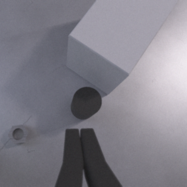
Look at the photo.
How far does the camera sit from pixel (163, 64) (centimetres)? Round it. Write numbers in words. twenty-two centimetres
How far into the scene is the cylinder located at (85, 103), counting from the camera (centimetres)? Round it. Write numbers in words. sixteen centimetres
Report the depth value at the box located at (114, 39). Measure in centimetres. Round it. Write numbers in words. fifteen centimetres
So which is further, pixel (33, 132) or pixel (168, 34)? pixel (168, 34)
